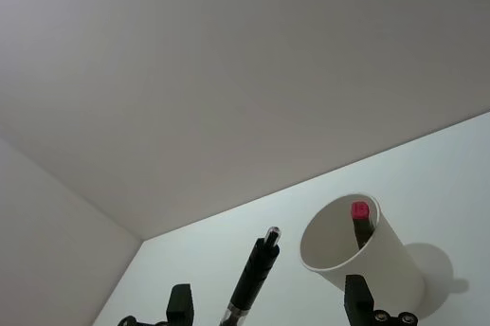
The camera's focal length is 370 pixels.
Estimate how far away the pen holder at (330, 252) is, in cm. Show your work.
True span ≈ 12.5 cm
Edges: (314, 217), (424, 285)
Apparent span = sqrt((424 - 314)^2 + (285 - 217)^2) = 129 px
Distance from the camera = focal length * true span / apparent span = 370 * 12.5 / 129 = 35.9 cm
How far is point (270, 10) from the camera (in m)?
0.47
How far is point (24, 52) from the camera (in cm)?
63.2
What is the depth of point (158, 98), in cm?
62.8
